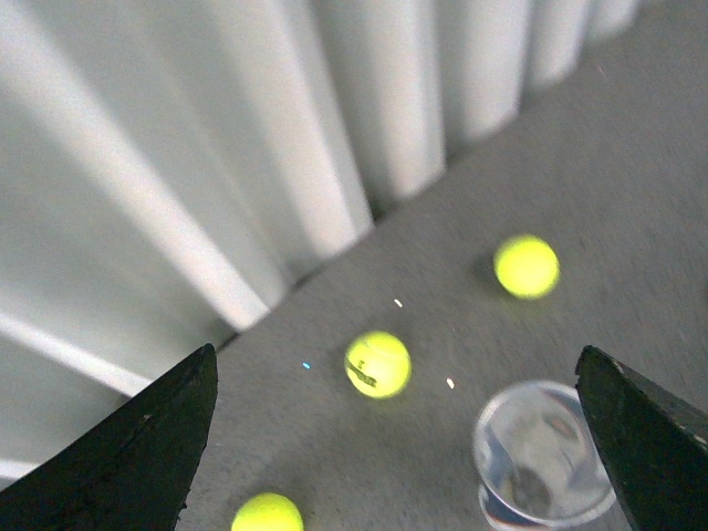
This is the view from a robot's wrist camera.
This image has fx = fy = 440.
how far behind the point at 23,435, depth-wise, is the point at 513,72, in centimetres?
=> 11.2
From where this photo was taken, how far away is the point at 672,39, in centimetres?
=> 65.4
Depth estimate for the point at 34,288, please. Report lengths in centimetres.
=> 37.8
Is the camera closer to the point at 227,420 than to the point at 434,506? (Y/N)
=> N
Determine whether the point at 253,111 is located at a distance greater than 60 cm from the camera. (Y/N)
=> N
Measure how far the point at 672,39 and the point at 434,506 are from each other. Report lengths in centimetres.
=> 73.5
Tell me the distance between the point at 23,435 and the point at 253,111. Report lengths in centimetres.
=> 41.8
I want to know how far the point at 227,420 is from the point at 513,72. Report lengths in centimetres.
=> 56.3
